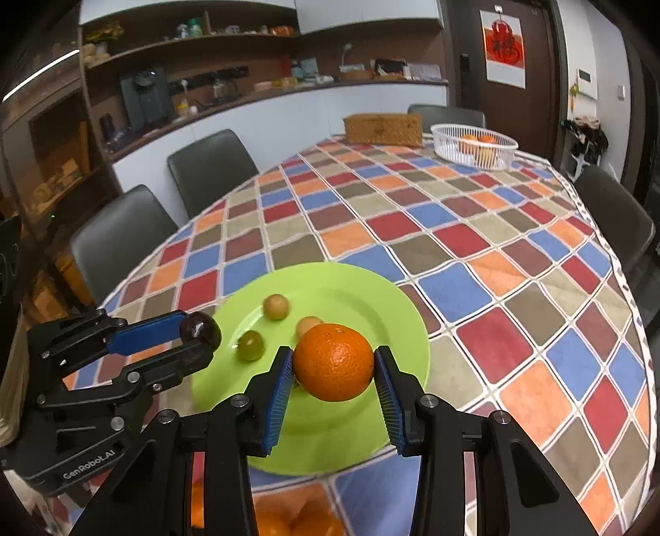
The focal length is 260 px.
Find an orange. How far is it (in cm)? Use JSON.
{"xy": [333, 358], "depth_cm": 10.8}
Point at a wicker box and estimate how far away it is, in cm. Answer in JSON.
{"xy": [383, 129], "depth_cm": 68.8}
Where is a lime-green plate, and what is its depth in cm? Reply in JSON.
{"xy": [324, 436], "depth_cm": 16.4}
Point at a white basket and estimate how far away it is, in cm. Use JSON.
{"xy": [496, 157], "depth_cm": 49.2}
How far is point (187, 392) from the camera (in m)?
0.212
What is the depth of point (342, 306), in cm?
26.1
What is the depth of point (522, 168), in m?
0.534
